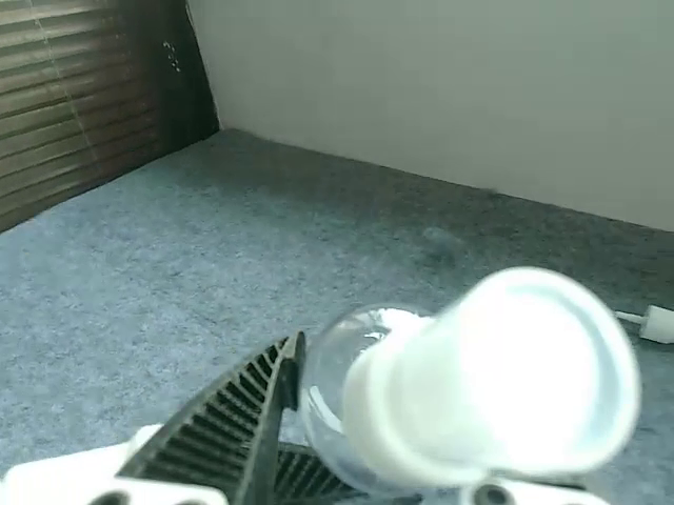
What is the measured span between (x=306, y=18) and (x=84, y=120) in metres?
0.328

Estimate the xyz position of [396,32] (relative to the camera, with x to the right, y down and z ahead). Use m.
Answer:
(0.048, -0.224, 0.482)

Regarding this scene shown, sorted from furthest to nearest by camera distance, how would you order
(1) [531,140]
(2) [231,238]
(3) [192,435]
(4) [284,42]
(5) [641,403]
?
(4) [284,42], (2) [231,238], (1) [531,140], (5) [641,403], (3) [192,435]

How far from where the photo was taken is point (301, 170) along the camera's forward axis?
60.6 centimetres

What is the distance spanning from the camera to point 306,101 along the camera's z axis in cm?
61.5

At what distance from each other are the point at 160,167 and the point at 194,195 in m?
0.120

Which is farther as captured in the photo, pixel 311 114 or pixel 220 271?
pixel 311 114

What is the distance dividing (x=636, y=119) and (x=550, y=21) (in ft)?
0.350

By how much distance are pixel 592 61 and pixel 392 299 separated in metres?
0.252

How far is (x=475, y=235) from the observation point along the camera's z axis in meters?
0.447

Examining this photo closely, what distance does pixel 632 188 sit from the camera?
1.372 feet

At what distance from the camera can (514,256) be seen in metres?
0.414

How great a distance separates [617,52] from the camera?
1.219 feet

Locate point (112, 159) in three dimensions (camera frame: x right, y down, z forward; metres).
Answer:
(-0.332, -0.132, 0.670)

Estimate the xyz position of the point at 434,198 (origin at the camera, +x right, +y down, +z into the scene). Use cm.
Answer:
(9.2, -5.9, 51.0)

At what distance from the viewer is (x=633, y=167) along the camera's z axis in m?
0.409

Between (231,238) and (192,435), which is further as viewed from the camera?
(231,238)

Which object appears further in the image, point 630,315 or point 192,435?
point 630,315

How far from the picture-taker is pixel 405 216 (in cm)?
48.7

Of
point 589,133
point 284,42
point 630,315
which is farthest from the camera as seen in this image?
point 284,42

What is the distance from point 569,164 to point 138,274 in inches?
16.59

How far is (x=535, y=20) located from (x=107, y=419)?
0.448m

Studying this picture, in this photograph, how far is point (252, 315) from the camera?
0.391m
